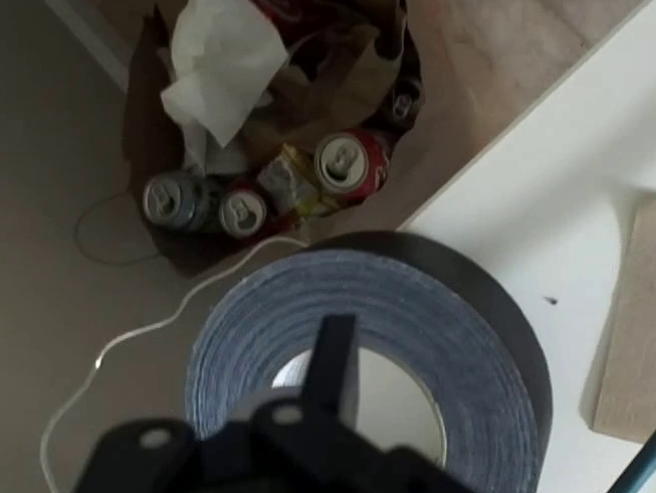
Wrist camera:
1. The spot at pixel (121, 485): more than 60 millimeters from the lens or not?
Yes.
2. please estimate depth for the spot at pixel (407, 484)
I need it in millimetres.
90 millimeters.
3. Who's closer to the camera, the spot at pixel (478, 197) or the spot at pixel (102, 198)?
The spot at pixel (478, 197).
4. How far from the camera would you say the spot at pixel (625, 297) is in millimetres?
292 millimeters.
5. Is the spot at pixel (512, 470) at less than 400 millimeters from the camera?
Yes.
